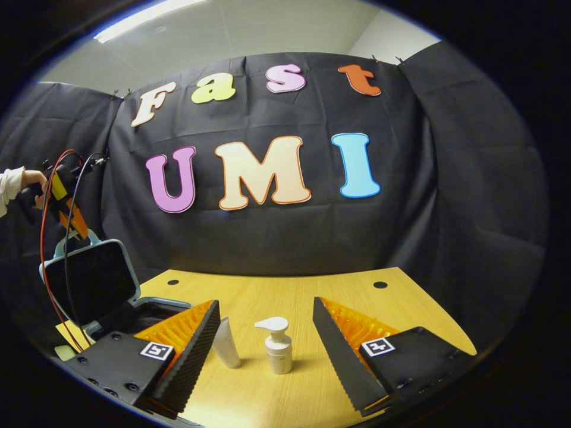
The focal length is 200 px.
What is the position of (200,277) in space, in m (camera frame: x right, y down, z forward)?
(-0.391, 0.336, 0.777)

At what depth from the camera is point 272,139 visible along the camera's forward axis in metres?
0.745

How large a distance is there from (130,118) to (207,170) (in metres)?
0.755

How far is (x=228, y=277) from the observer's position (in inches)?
30.68

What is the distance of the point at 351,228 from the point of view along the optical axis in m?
0.737

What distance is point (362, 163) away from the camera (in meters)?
0.721

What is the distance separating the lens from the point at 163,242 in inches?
31.11

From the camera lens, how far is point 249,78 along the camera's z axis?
0.731 m

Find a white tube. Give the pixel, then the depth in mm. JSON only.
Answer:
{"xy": [226, 345], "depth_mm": 252}

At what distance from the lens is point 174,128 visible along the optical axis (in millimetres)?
736

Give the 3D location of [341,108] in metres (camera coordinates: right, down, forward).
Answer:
(0.269, -0.550, 0.724)

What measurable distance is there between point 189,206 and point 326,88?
91.3 cm

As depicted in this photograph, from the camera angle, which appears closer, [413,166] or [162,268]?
[413,166]

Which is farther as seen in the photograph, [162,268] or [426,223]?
[162,268]

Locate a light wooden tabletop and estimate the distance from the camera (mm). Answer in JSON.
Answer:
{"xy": [361, 297], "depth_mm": 543}

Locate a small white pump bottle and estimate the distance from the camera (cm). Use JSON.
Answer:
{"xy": [278, 348], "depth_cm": 23.5}

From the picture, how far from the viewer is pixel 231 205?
74.4 centimetres

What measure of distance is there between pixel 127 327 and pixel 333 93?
1.297 metres

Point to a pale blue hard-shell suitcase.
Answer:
(90, 286)

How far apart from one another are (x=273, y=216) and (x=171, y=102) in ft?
2.996
